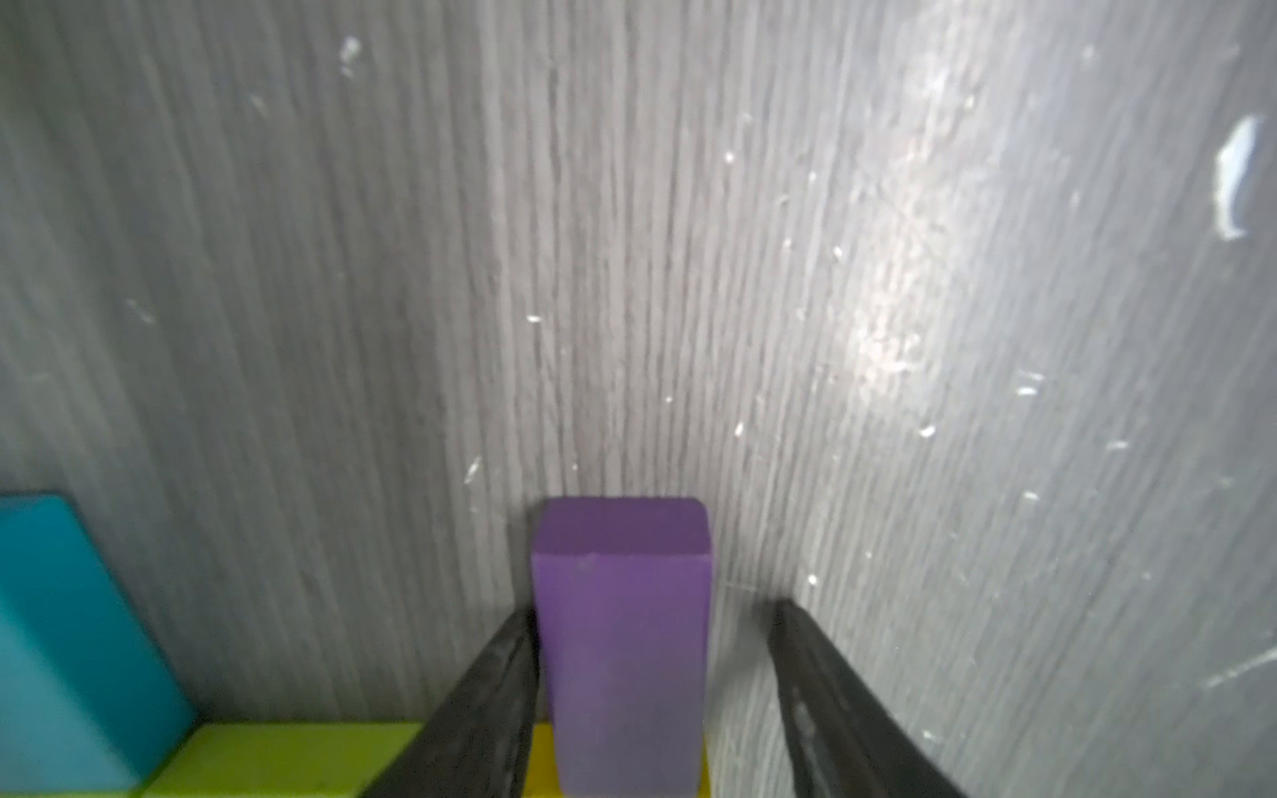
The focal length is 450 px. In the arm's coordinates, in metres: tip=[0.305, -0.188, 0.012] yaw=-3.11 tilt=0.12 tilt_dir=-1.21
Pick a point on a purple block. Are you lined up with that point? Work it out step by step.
Purple block: at (622, 642)
Where the gripper would land: (650, 637)
Offset right in the picture ≈ -0.004 m
Offset up in the picture ≈ 0.014 m
Picture right, in the arm's axes = (cos(yaw), sin(yaw)) = (cos(-3.11), sin(-3.11)) = (-1.000, -0.032)
Picture up, in the arm's axes = (-sin(yaw), cos(yaw)) = (0.032, -1.000)
Move = offset right · picture right + offset up · picture up = -0.004 · (-1.000, -0.032) + 0.014 · (0.032, -1.000) = (0.004, -0.014) m
New position = tip + move = (0.305, -0.188) + (0.004, -0.014) = (0.309, -0.202) m
Length of the move = √(0.004² + (-0.014)²) = 0.015 m
Lined up (within 0.02 m)? 0.015 < 0.02, so yes
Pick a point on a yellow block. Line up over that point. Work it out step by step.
Yellow block: at (543, 760)
Where the gripper would land: (650, 637)
Offset right in the picture ≈ -0.023 m
Offset up in the picture ≈ -0.025 m
Picture right, in the arm's axes = (cos(yaw), sin(yaw)) = (cos(-3.11), sin(-3.11)) = (-1.000, -0.032)
Picture up, in the arm's axes = (-sin(yaw), cos(yaw)) = (0.032, -1.000)
Move = offset right · picture right + offset up · picture up = -0.023 · (-1.000, -0.032) + (-0.025) · (0.032, -1.000) = (0.022, 0.026) m
New position = tip + move = (0.305, -0.188) + (0.022, 0.026) = (0.327, -0.162) m
Length of the move = √(0.022² + 0.026²) = 0.034 m
Lined up before the move (within 0.02 m)? 0.034 ≥ 0.02, so no
